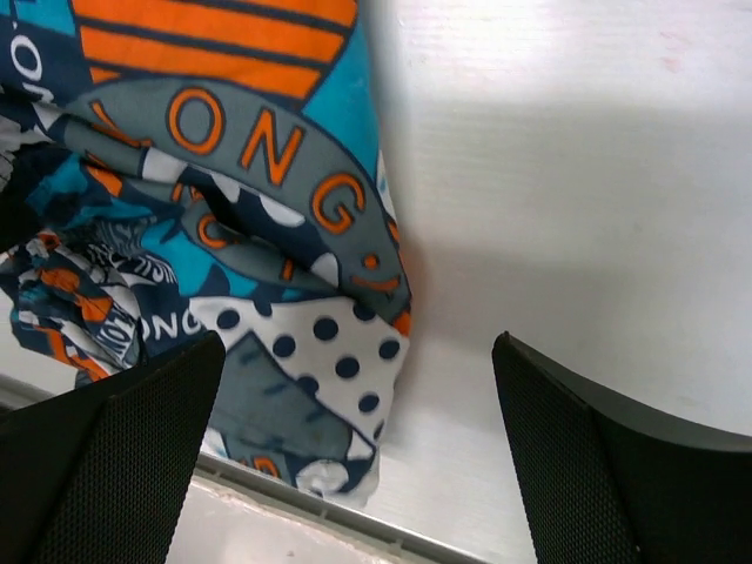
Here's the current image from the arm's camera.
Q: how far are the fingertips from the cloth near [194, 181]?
0.094 meters
